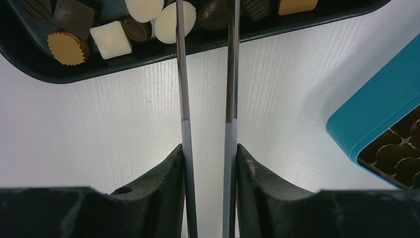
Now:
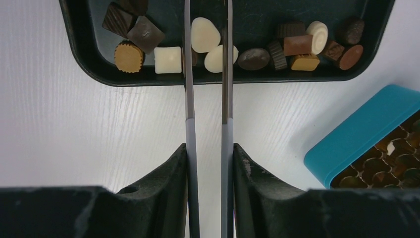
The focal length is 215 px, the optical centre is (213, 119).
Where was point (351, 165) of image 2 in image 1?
[391, 131]
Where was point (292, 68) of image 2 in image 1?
[280, 12]
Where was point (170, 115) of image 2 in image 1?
[145, 101]
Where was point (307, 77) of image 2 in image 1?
[307, 20]
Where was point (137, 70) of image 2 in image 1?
[82, 60]
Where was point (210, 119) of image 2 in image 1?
[192, 98]
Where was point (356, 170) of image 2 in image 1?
[399, 136]
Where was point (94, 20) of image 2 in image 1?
[18, 11]
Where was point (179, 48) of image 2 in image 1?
[117, 23]
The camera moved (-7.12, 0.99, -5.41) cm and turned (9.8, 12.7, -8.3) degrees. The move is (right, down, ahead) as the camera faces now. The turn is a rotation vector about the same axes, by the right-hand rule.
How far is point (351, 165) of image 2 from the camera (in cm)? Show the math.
In image 1: (391, 131)
Lens distortion: small
Corrected for the turn = (391, 131) rotated by (-9.8, -12.7, 8.3) degrees = (321, 184)
Parallax in x = 321 - 351 = -30 px
Pixels from centre = 321 - 213 = 108 px
Depth = (focal length * move right - pixels from centre * move ahead) / parallax = (215 * (-7.12) - 108 * (-5.41)) / (-30) = (-1530.8 - (-584.28)) / (-30) = -946.52 / (-30) = 31.6 cm
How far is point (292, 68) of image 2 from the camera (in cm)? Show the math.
In image 1: (280, 12)
Lens distortion: small
Corrected for the turn = (280, 12) rotated by (-9.8, -12.7, 8.3) degrees = (238, 65)
Parallax in x = 238 - 292 = -54 px
Pixels from centre = 238 - 213 = 25 px
Depth = (focal length * move right - pixels from centre * move ahead) / parallax = (215 * (-7.12) - 25 * (-5.41)) / (-54) = (-1530.8 - (-135.25)) / (-54) = -1395.55 / (-54) = 25.8 cm
